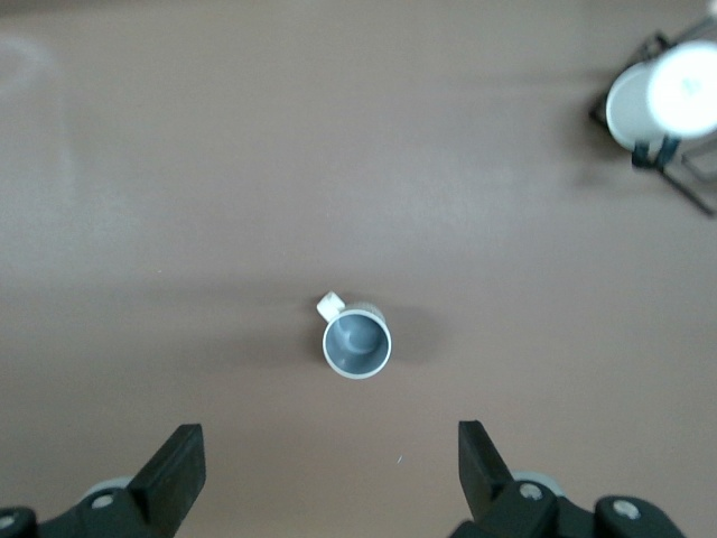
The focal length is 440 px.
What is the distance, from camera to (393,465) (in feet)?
2.041

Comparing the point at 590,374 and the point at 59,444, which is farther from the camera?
the point at 59,444

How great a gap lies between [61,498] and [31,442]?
0.095m

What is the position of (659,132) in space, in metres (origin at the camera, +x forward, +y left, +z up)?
(0.447, -0.311, 0.144)

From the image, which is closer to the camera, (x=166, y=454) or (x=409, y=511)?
(x=166, y=454)

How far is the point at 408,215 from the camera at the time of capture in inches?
23.26

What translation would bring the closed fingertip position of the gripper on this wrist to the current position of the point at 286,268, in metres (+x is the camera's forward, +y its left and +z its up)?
(0.440, 0.094, 0.063)

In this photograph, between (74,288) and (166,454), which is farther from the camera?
(74,288)

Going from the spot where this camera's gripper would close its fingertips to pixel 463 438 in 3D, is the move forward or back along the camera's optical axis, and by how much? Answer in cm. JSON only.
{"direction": "back", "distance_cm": 2.3}

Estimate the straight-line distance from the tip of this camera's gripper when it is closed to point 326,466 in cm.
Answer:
51.6

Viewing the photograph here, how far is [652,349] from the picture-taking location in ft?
1.943

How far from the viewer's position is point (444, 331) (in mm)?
603

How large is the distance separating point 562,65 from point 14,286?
824mm

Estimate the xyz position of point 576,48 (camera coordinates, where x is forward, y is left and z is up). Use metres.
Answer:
(0.562, -0.281, 0.290)

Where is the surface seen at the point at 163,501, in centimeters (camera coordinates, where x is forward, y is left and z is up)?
(11.9, 5.5, -6.4)

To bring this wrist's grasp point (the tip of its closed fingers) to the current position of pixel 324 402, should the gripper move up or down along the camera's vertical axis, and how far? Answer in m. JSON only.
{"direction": "down", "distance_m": 0.129}

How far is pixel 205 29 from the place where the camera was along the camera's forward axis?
0.580 m

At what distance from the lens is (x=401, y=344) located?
1.991 feet

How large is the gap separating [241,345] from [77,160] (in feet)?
1.137

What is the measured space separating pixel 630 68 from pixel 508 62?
0.156 metres

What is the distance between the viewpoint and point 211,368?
2.037ft

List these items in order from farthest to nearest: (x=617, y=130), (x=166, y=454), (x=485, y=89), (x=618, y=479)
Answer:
(x=618, y=479) > (x=485, y=89) > (x=617, y=130) > (x=166, y=454)

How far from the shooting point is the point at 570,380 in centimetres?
60.1

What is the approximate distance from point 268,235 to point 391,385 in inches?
10.67

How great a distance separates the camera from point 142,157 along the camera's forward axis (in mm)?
599

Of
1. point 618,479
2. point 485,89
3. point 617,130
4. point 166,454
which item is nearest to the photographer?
point 166,454

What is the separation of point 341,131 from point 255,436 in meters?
0.448
